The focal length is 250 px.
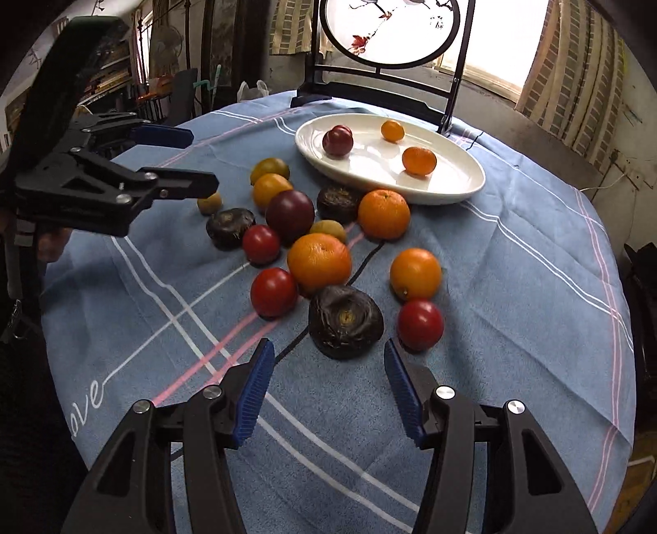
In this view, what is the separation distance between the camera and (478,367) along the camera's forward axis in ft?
0.42

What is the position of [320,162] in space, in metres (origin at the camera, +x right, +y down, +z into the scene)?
(-0.009, -0.117, 0.233)

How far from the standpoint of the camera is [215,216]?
0.19 metres

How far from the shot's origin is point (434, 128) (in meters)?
0.47

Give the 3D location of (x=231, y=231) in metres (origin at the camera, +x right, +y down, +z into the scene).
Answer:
(-0.077, -0.038, 0.185)

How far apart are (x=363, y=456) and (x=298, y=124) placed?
0.48 m

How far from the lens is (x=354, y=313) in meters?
0.15

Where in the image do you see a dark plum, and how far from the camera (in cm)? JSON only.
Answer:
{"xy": [337, 142], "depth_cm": 27.6}

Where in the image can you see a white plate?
(451, 188)

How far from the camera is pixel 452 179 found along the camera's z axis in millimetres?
292

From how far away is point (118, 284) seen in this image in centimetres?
15.8

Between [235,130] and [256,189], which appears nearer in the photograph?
[256,189]

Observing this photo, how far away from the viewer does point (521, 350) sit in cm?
15.3

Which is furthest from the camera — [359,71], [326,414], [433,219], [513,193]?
[359,71]

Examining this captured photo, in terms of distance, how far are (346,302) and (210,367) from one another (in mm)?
91

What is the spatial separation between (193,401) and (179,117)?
88.59 inches

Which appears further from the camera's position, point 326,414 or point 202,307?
point 202,307

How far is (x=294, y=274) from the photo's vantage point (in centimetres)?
16.1

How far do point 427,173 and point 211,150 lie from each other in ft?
0.99
